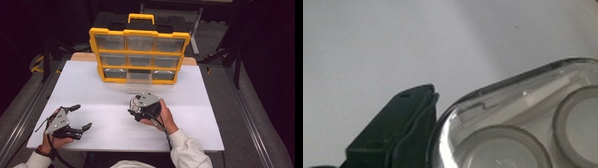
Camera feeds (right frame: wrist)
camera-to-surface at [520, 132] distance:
73 mm
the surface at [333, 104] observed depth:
210 mm
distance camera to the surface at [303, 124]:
200 mm
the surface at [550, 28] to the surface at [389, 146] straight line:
234 mm
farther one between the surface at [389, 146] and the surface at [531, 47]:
the surface at [531, 47]
